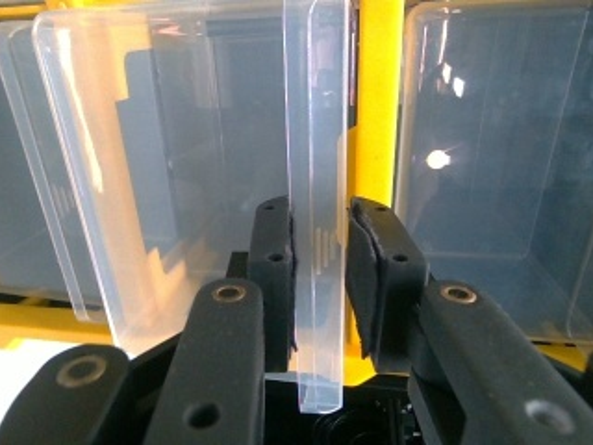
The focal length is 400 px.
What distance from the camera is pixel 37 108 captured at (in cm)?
12.5

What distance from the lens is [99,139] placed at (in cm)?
14.0

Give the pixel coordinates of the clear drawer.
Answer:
[202, 156]

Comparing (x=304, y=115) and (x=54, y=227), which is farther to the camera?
(x=54, y=227)

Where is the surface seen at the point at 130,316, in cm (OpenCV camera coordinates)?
(-6.7, 3.8, 16.1)

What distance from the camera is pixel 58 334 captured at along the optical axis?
0.553 ft

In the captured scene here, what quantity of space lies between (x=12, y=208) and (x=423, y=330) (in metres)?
0.16

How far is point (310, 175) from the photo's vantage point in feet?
0.32

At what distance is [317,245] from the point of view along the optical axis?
101 mm

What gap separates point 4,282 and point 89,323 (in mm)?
47

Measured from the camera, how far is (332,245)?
10.1cm

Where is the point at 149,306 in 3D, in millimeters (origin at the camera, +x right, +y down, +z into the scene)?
(-62, 36, 168)

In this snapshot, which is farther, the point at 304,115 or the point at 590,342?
the point at 590,342

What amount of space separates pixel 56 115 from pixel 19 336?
0.356ft

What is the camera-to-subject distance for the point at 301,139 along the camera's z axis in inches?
3.68

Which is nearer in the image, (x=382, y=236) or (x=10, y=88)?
(x=382, y=236)

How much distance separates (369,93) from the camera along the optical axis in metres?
0.12
